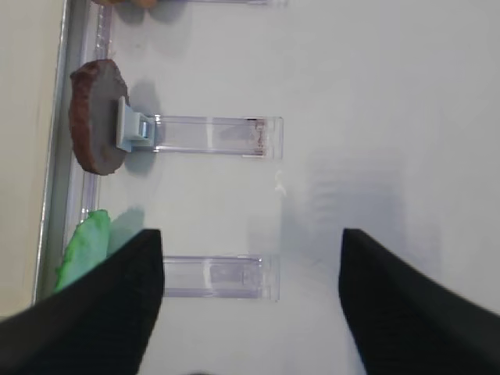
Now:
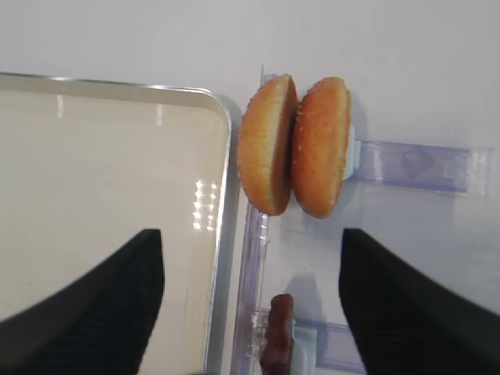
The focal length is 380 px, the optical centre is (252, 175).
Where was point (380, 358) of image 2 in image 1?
on the gripper
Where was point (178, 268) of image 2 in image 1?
[30, 84]
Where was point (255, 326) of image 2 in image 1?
hidden
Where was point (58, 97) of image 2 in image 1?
out of view
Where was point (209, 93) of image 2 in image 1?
out of view
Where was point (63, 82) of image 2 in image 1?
out of view
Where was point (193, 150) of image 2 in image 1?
out of view
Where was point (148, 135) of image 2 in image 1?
out of view
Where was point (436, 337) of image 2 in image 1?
on the gripper
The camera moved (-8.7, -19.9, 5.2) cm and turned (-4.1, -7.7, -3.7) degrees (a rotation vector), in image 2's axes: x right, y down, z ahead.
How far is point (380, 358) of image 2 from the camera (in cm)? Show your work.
Same point in image 1: it moves with the camera, so can't triangulate
Depth by eye ≈ 9.1 cm
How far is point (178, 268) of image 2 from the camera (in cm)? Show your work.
Same point in image 1: (30, 84)
Lens distortion: small
Corrected for the turn = (30, 84) rotated by (4.1, 7.7, 3.7) degrees = (97, 50)
Parallax in y = 50 − 268 = -218 px
Pixels from centre = 50 − 175 = -125 px
Depth = (focal length × move down − pixels from centre × move ahead) / parallax = (380 × (-19.9) − (-125) × 5.2) / (-218) = (-7562 − (-650)) / (-218) = -6912 / (-218) = 31.7 cm
